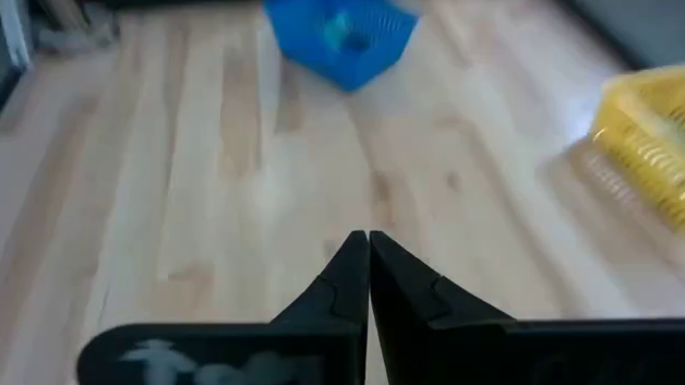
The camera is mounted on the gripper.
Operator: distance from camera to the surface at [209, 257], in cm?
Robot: Estimated at 28.0 centimetres.
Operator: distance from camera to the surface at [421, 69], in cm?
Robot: Estimated at 43.3 centimetres.
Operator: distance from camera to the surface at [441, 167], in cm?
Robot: Estimated at 34.0 centimetres.
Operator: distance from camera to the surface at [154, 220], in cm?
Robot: Estimated at 29.9 centimetres.
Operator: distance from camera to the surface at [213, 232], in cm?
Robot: Estimated at 29.4 centimetres.
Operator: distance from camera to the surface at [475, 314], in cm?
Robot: Estimated at 6.0 centimetres.
